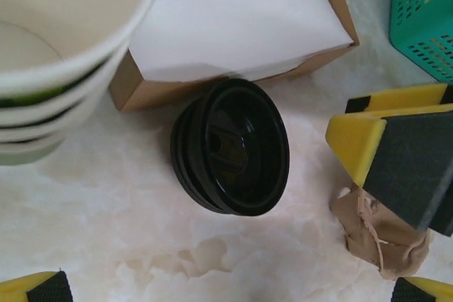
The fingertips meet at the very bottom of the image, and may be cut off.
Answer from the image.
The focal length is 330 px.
Q1. am I lined up on the cardboard box at [132, 91] to within 3 centimeters
A1. No.

Q2. teleop check: sideways distance from claw to the top cup at [42, 27]?
A2. Left: 8.9 centimeters.

Q3. Would moving the gripper 19 centimeters in its pointing direction leave it still before the top cup at [42, 27]?
A3. No.

